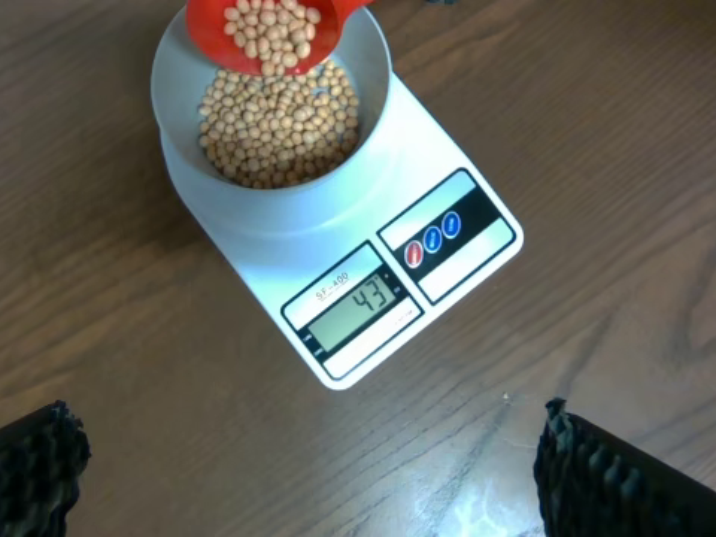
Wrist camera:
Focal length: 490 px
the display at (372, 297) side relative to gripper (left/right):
right
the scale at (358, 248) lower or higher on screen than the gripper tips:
higher
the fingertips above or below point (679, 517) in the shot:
above
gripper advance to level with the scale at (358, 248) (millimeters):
193
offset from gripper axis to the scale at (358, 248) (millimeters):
27 right and 43 down
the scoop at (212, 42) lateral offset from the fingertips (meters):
0.045 left
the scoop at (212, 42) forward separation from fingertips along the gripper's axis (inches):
6.5
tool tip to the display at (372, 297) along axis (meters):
0.179
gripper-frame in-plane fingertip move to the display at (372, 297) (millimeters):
34 right and 69 down
